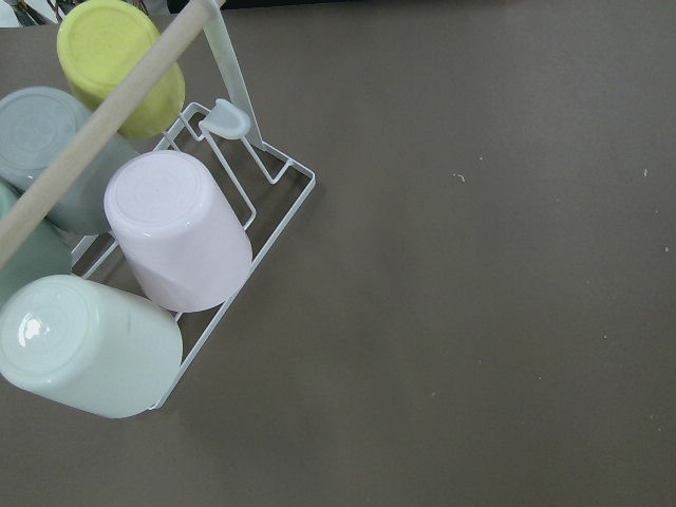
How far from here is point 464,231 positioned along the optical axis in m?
0.416

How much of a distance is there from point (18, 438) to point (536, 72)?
532mm

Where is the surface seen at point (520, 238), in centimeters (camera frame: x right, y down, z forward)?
(15.3, -1.5, 41.5)

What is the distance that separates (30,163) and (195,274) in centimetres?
10.2

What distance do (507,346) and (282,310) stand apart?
0.597 ft

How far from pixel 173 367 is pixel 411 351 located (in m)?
0.185

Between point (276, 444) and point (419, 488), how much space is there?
112 mm

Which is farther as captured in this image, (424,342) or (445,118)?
(445,118)

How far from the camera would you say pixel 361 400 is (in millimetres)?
379

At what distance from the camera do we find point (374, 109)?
443mm

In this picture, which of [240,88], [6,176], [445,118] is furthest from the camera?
[445,118]

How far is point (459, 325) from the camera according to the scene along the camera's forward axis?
1.296ft

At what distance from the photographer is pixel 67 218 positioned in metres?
0.297

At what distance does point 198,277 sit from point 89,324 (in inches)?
2.51

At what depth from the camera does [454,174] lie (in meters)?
0.429

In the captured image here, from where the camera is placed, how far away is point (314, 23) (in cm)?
46.5

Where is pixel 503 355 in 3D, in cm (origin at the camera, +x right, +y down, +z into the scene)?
(13.1, 7.9, 39.0)

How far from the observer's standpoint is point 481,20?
1.542 feet

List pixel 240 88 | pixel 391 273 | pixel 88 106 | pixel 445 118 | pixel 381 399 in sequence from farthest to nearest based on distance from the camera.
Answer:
pixel 445 118 → pixel 391 273 → pixel 381 399 → pixel 240 88 → pixel 88 106

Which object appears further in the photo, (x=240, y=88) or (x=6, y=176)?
(x=240, y=88)

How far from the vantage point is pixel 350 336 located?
39.1cm

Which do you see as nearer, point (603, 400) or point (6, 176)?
point (6, 176)

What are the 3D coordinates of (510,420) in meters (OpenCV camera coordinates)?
(0.132, 0.126, 0.377)
